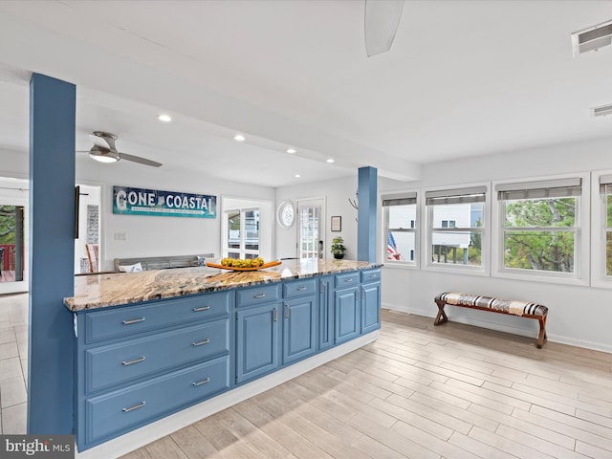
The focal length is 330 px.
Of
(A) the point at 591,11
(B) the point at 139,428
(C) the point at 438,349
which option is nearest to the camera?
(A) the point at 591,11

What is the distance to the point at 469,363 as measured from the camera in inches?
130

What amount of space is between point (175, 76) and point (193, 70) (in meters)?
0.17

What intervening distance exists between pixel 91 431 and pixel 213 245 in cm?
487

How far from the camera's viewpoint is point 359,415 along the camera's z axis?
2365 millimetres

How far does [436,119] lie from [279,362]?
8.73ft

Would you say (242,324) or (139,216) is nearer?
(242,324)

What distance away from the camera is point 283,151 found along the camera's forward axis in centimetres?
335

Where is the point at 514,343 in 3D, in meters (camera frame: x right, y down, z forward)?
(2.50, 1.37, 3.90)

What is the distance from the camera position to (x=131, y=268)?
511 cm

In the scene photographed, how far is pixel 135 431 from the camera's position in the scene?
1985 mm

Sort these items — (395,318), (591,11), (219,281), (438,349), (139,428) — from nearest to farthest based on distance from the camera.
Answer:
1. (591,11)
2. (139,428)
3. (219,281)
4. (438,349)
5. (395,318)

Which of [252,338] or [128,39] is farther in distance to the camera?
[252,338]

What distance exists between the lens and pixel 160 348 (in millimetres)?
2076

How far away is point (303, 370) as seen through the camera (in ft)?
10.0

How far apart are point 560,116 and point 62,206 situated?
400cm

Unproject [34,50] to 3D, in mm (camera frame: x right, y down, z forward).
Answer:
(-1429, -945, 1722)

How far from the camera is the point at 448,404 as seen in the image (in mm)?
2520

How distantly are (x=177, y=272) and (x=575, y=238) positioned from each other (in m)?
4.56

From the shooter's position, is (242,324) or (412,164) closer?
(242,324)

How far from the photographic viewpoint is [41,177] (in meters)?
1.79

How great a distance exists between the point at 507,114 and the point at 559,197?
1771 millimetres

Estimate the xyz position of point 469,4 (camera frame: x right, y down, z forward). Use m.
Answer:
(0.77, -1.07, 1.55)
